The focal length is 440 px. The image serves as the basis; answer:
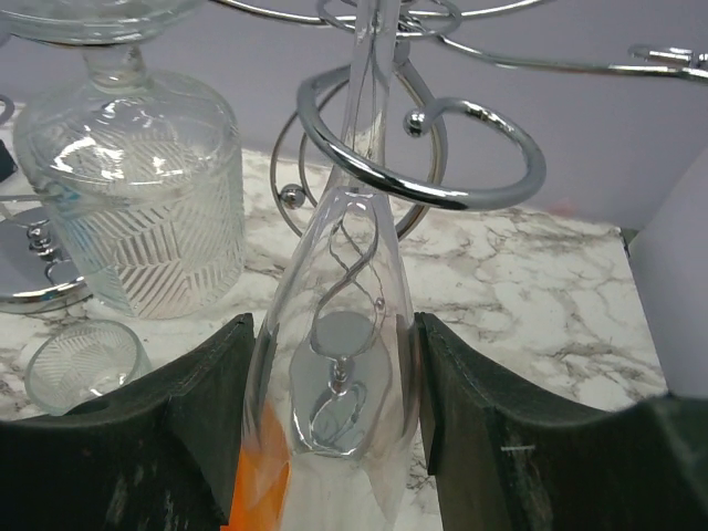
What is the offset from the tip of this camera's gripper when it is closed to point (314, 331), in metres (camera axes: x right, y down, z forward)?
(-0.006, -0.002, -0.027)

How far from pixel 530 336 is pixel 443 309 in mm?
98

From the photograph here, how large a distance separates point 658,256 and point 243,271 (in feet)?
1.749

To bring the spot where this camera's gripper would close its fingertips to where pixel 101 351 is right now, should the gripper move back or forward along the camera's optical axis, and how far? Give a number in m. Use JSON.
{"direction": "forward", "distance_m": 0.155}

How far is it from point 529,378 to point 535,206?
0.940 ft

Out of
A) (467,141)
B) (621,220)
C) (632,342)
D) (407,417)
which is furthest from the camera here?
(621,220)

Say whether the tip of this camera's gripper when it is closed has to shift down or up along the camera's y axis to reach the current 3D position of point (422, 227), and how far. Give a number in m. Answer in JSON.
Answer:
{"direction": "up", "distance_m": 0.073}

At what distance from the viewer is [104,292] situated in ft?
0.537

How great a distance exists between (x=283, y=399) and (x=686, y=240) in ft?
1.923

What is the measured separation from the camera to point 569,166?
57.1cm

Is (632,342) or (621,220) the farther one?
(621,220)

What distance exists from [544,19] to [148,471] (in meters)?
0.544

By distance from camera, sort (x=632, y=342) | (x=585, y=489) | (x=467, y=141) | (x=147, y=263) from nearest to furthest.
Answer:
(x=585, y=489) < (x=147, y=263) < (x=632, y=342) < (x=467, y=141)

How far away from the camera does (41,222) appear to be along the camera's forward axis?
0.444 metres

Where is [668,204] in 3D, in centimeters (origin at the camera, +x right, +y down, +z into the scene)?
(41.5, -8.6, 57.1)

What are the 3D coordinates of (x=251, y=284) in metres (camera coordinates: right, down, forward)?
(-0.116, 0.018, 0.477)

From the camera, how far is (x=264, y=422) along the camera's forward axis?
12.5 centimetres

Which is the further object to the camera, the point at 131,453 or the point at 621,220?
the point at 621,220

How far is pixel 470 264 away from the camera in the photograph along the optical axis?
1.741ft

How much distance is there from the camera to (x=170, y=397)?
80 mm

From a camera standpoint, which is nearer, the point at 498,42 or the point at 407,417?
the point at 407,417

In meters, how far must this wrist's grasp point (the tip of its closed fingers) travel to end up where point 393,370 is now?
0.029

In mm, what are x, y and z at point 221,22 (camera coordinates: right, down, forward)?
(-167, -303, 528)

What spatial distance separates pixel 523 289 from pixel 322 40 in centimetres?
38.4

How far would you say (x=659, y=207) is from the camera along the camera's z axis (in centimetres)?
58.6

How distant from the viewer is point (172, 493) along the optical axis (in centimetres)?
7.5

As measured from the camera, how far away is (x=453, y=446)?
93 millimetres
